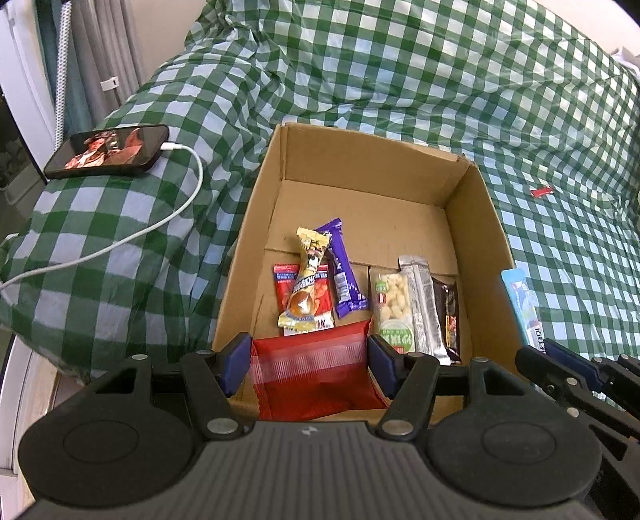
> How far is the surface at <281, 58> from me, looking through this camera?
The camera is 49.6 cm from the surface at <281, 58>.
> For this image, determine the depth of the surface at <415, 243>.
It's 39.7 cm away.
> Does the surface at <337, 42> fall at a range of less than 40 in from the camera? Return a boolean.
True
